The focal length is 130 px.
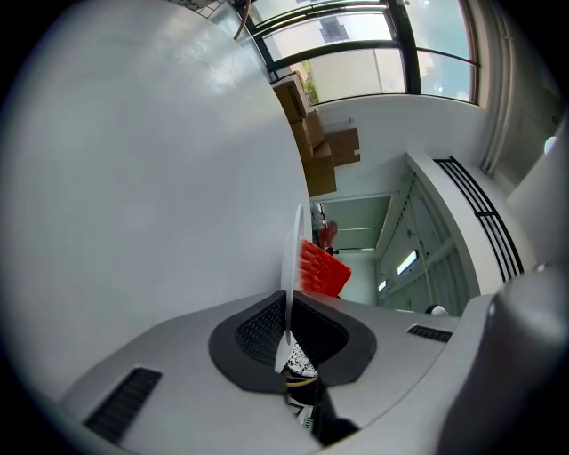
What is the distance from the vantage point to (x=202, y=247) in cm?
8.5

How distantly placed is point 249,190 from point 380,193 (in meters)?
3.714

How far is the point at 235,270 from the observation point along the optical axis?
11.2 centimetres

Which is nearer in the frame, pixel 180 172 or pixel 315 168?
pixel 180 172

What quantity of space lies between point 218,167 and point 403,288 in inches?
182.56

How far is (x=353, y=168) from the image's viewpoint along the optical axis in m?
2.579

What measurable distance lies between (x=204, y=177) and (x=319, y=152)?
2.219 metres

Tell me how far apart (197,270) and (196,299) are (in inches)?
0.76

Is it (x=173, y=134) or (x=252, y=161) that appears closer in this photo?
(x=173, y=134)

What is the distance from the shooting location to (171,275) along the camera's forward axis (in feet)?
0.201

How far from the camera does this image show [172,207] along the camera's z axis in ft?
0.222

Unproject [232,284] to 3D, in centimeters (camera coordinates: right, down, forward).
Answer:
(-4.5, 5.0, 10.5)

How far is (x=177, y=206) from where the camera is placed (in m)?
0.071

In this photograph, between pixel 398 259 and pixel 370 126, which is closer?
pixel 370 126

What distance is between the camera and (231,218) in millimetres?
114

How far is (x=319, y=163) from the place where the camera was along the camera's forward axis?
195.4cm

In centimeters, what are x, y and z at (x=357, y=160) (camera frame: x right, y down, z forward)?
(138.1, -126.3, 224.1)
